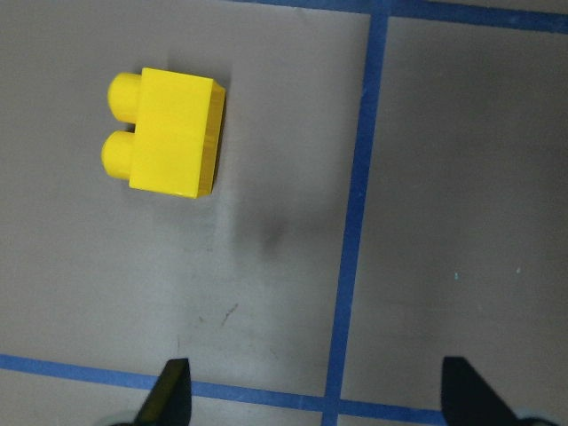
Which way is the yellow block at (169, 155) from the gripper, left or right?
left

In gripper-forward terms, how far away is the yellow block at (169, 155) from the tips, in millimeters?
62 mm

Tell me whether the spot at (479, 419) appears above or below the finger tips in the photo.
below

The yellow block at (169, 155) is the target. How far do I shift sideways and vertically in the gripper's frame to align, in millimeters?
74 mm to the left and 82 mm up

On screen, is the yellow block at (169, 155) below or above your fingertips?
above

